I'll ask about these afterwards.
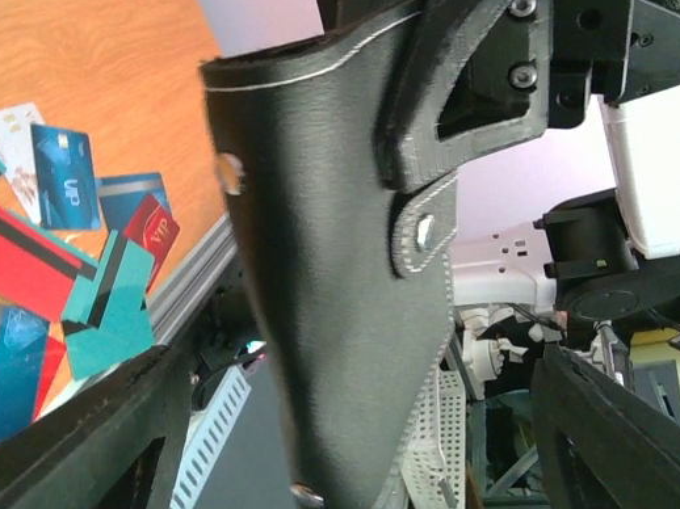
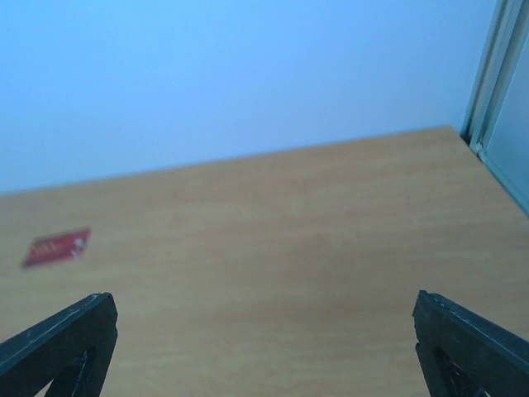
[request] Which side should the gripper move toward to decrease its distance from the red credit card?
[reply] left
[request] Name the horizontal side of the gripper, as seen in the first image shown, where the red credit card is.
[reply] left
